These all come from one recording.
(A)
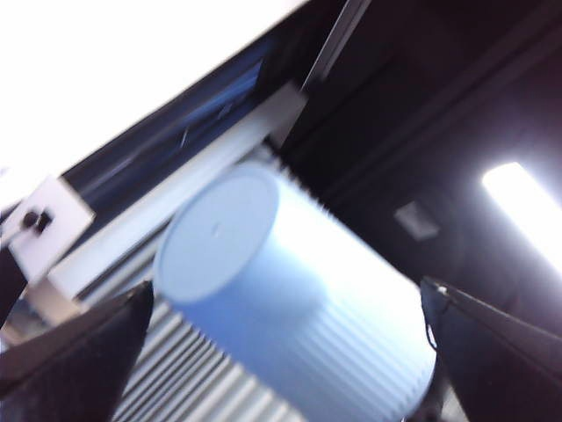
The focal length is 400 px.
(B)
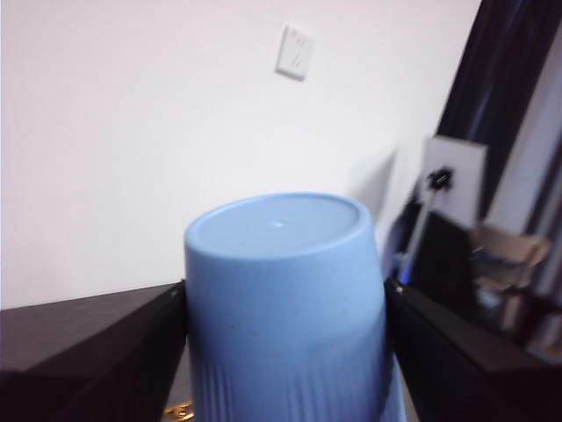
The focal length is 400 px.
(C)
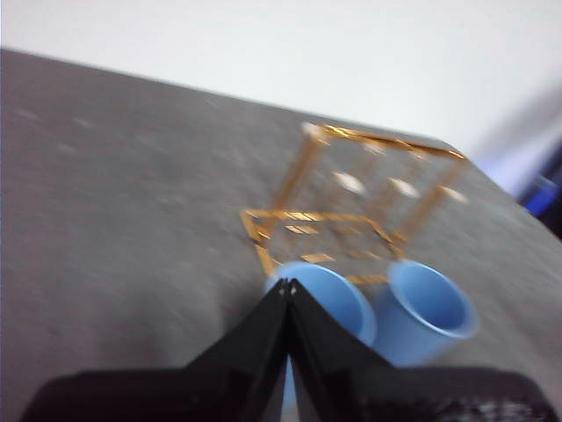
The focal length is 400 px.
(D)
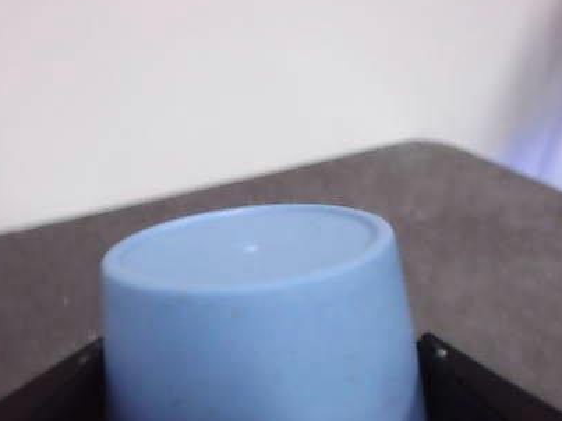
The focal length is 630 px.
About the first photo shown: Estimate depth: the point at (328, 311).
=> Looks like 144 mm.
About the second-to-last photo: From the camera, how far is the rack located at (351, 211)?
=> 645 mm or so.
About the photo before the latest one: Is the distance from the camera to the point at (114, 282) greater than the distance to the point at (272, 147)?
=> no
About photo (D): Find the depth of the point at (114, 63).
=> Roughly 599 mm from the viewpoint.
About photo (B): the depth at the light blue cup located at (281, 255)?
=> I'd estimate 97 mm.
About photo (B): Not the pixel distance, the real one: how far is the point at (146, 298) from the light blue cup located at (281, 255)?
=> Around 746 mm.
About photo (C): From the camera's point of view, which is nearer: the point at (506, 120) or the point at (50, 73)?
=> The point at (50, 73) is closer.
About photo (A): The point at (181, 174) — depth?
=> I'd say 2777 mm.
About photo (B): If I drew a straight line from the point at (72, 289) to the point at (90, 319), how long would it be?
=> Roughly 74 mm in a straight line.
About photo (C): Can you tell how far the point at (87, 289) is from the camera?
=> I'd estimate 350 mm.
